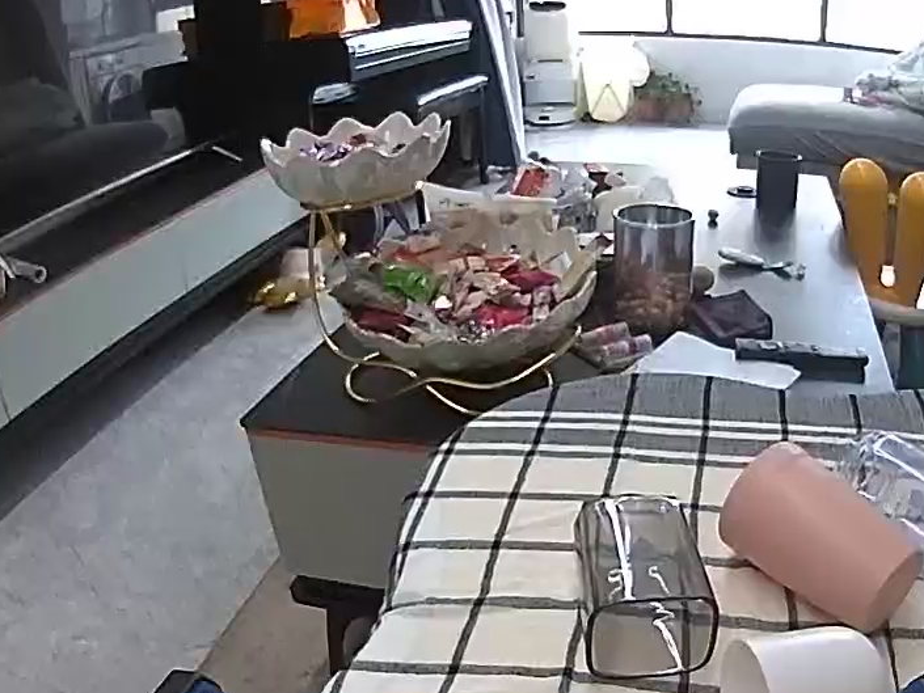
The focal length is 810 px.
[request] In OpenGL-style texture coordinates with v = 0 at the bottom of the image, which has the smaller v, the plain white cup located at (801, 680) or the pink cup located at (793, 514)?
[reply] the plain white cup
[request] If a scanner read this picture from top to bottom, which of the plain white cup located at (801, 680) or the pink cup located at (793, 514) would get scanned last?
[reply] the plain white cup
